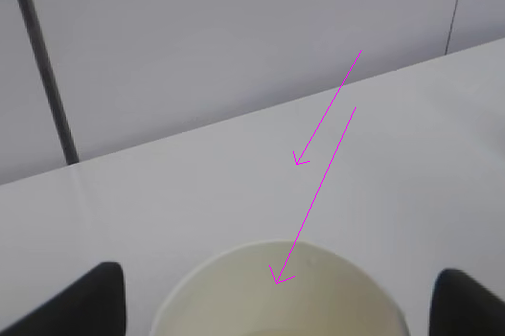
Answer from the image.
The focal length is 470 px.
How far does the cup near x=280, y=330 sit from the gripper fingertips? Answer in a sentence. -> The cup near x=280, y=330 lies roughly 0.061 metres from the fingertips.
